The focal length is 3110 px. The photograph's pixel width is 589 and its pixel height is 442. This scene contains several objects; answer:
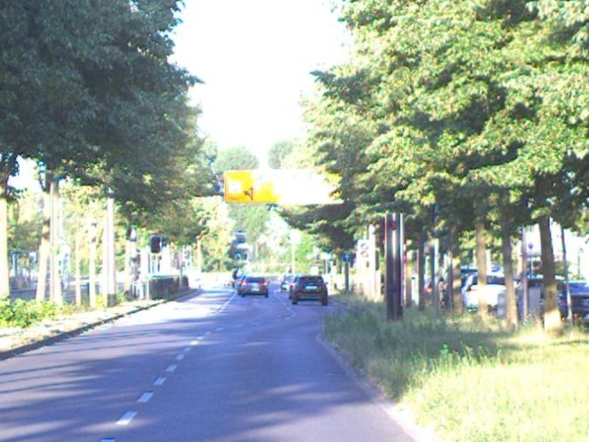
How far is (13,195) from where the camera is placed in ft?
209

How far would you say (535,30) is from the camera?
143ft

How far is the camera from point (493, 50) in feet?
135

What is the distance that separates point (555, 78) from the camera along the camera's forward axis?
40.7 meters

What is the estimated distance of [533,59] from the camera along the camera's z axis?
41037 millimetres
